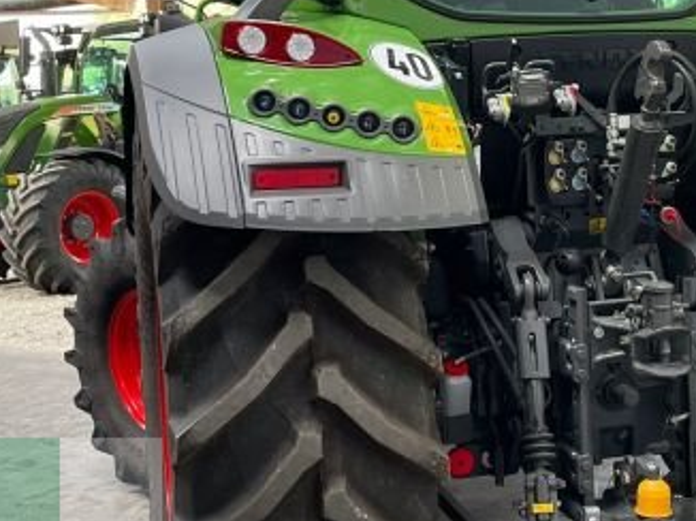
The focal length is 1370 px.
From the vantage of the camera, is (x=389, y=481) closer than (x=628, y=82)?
Yes

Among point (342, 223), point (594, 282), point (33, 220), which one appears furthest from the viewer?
point (33, 220)

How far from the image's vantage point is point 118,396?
490 cm

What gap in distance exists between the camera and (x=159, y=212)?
2681mm

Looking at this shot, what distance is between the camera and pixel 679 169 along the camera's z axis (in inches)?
120

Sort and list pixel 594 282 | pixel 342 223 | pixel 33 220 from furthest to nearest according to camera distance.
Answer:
1. pixel 33 220
2. pixel 594 282
3. pixel 342 223

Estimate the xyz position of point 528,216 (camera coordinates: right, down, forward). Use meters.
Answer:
(0.40, -0.10, 3.04)

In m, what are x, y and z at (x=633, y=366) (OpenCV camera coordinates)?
(0.58, 0.22, 2.74)

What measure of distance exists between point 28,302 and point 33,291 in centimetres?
79

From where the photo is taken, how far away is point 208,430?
2428 millimetres

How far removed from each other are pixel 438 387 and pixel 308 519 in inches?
17.3

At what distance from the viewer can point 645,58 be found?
2.69 m

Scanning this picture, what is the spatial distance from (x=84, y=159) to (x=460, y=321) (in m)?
8.62

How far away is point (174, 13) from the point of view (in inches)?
154

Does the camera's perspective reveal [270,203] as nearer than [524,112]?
Yes

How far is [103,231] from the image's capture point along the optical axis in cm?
1161

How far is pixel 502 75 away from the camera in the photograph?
9.98 feet

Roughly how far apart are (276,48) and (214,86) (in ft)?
0.52

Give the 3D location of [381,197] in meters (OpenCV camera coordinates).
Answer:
(0.06, -0.11, 2.44)

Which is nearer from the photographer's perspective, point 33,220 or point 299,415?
point 299,415

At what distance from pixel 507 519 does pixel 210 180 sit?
81.7 inches

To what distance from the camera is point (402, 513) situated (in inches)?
98.6

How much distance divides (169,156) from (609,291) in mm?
990
